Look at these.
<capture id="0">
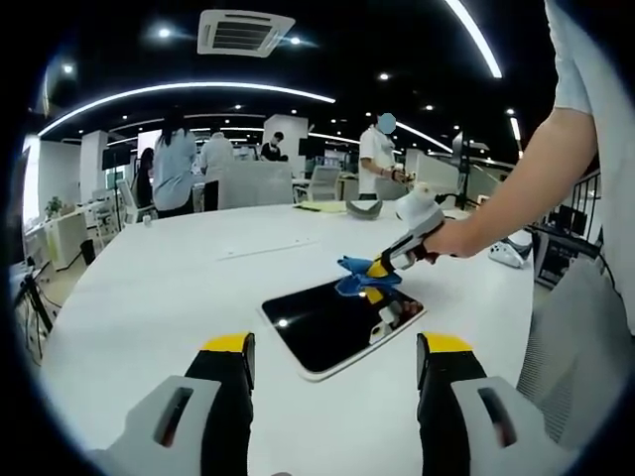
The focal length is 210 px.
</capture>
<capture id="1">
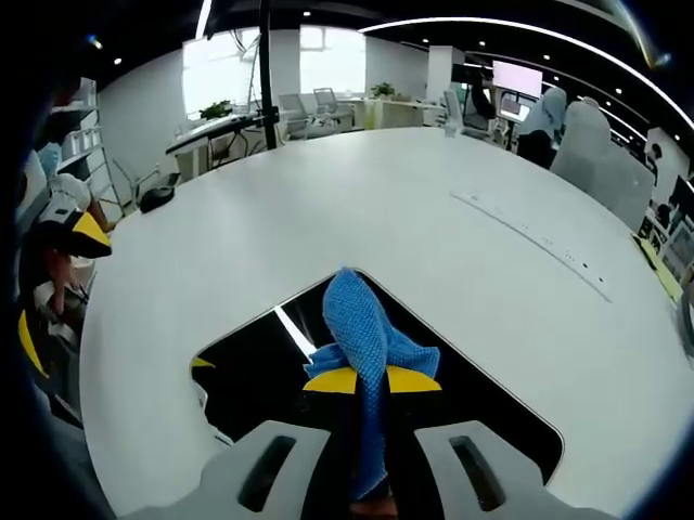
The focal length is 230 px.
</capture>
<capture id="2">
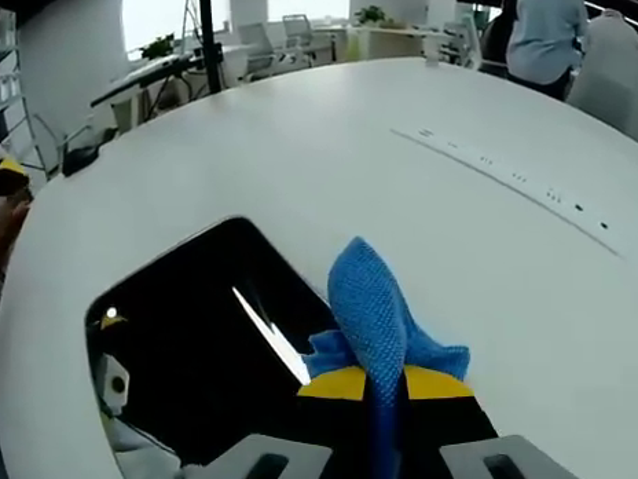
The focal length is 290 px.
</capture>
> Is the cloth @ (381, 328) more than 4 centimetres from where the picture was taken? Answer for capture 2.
yes
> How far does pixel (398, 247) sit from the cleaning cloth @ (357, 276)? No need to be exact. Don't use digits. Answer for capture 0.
ten centimetres
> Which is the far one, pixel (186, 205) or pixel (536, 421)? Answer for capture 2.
pixel (186, 205)
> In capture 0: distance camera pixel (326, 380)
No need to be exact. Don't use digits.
twenty centimetres
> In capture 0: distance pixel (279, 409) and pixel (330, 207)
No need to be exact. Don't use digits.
one hundred one centimetres
